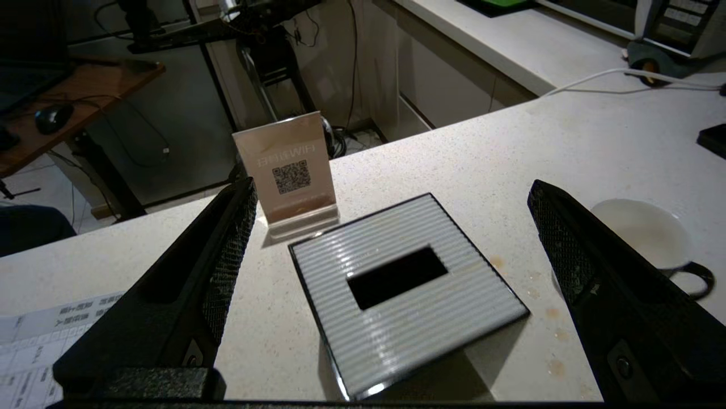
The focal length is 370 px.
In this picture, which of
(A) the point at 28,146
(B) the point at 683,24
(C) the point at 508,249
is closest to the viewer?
(C) the point at 508,249

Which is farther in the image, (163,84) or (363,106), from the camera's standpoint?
(363,106)

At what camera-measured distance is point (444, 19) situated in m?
1.021

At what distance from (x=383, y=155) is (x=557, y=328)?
0.349 m

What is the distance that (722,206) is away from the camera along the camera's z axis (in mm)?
481

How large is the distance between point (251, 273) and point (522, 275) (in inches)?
12.97

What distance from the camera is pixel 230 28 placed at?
1.140 m

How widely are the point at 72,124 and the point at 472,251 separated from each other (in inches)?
35.78

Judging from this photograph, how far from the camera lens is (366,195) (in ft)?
1.789

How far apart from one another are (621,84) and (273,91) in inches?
47.84

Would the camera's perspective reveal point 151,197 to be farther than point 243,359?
Yes

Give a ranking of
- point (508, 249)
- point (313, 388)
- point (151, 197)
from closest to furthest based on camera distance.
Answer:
point (313, 388)
point (508, 249)
point (151, 197)

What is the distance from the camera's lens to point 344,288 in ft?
0.869

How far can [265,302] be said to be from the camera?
434mm

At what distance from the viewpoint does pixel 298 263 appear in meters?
0.283

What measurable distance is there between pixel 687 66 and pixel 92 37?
1.536 m

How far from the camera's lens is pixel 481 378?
1.180 ft

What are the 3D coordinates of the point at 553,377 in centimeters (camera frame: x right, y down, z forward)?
(18.7, 16.3, 35.5)

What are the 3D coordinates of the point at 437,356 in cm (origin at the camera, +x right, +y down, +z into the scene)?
(4.7, 9.1, 22.8)

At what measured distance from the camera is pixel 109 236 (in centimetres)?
52.2

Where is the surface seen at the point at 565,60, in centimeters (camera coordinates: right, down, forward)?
(43.9, -32.0, 78.4)

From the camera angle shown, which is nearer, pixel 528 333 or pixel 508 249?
pixel 528 333

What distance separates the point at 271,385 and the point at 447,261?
22.7cm
